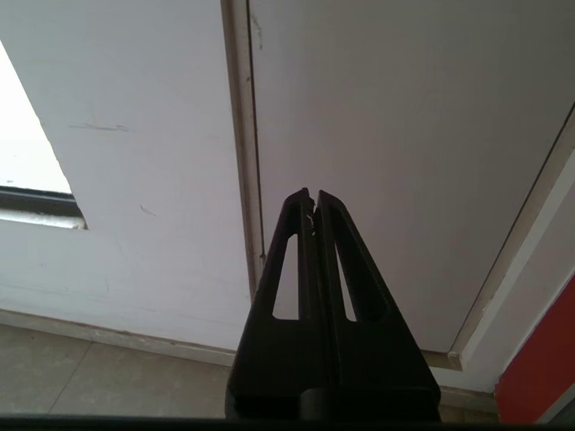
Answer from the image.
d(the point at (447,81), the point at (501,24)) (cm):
10
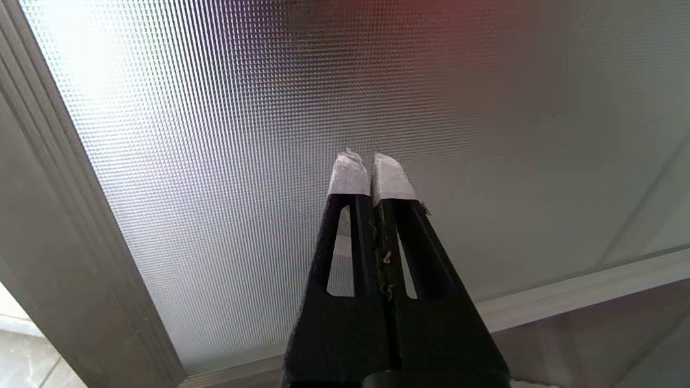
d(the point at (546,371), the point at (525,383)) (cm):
4
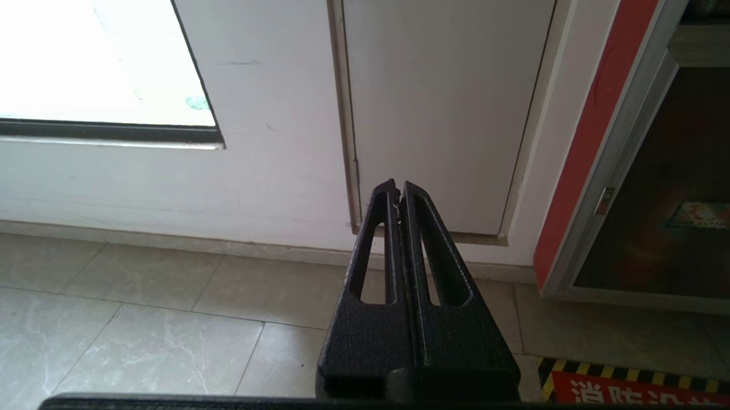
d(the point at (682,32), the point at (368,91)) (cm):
68
